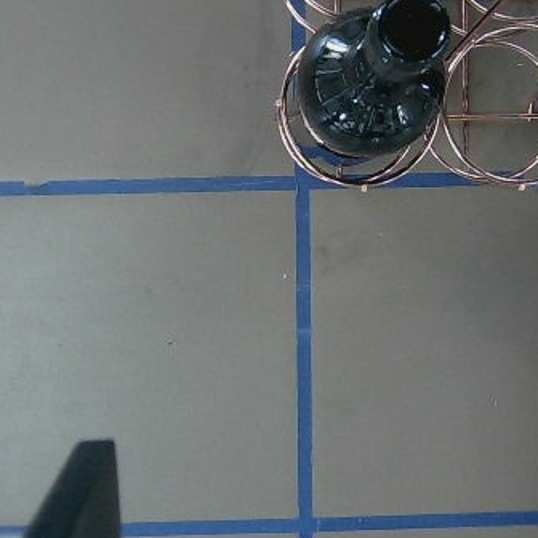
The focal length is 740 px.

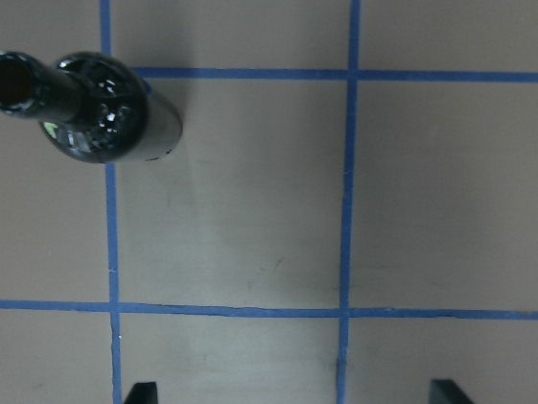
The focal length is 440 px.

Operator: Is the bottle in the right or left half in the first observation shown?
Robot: right
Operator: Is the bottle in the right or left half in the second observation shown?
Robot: left
